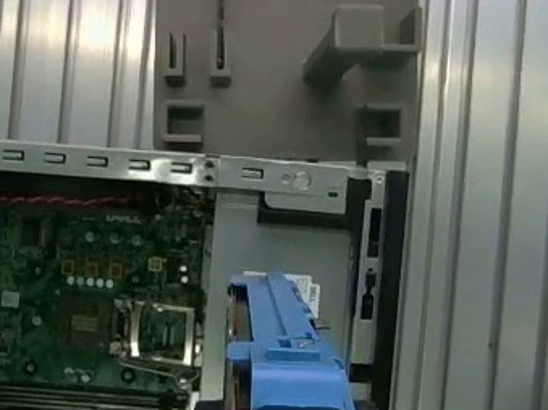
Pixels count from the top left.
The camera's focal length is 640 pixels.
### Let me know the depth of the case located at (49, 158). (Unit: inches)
13.0 in

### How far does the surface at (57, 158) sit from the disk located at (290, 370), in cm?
23.4 cm

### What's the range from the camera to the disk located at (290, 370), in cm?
13.6 cm

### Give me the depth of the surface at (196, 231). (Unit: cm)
49.4 cm

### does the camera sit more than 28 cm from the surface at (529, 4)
Yes

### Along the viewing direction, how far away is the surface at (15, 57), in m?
0.497 m

